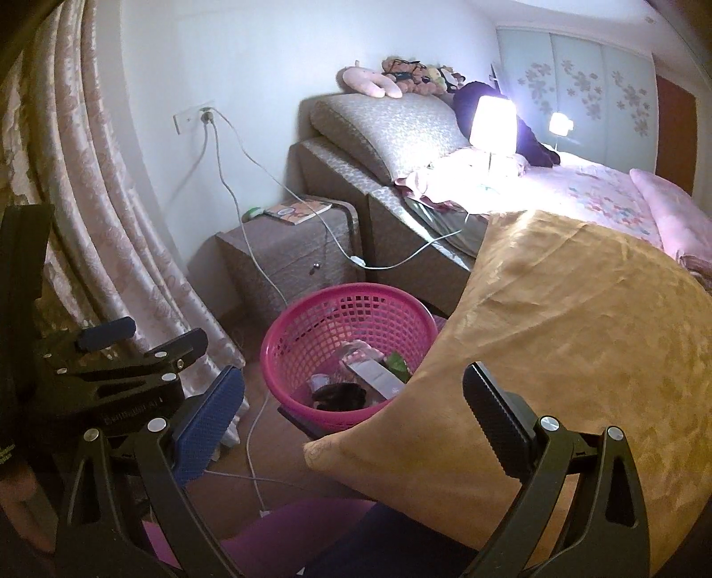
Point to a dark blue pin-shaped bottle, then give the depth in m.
I can't tell, because I don't see any dark blue pin-shaped bottle.
